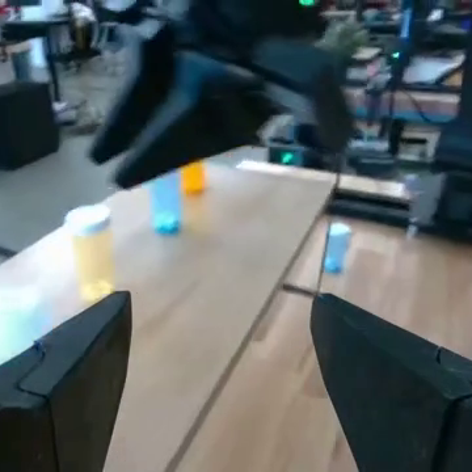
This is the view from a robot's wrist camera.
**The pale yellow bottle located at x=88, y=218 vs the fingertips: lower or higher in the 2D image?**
higher

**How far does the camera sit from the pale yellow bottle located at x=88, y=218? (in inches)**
about 10.3 inches

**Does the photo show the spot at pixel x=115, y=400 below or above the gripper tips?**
below

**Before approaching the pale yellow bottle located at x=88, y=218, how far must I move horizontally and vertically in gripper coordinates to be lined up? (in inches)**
2.9 inches left, then 0.8 inches down

